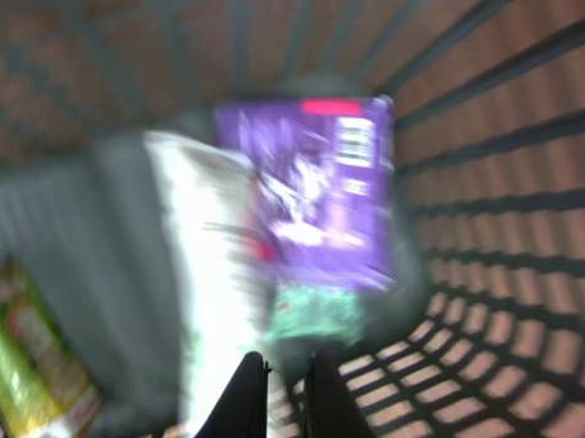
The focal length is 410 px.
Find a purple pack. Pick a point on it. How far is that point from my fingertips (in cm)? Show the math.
Where the fingertips would meet: pixel (274, 373), depth ≈ 9.5 cm
Purple pack: pixel (315, 140), depth ≈ 27.3 cm
Forward = object depth − fingertip depth = 27.3 − 9.5 = 17.8 cm
Right of the fingertips ≈ 2.5 cm
Down from the fingertips ≈ -9.2 cm
Total distance = √(forward² + right² + down²) = √(17.8² + 2.5² + (-9.2)²) = 20.2 cm
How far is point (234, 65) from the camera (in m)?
0.257
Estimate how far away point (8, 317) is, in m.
0.279
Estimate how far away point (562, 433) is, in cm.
19.5
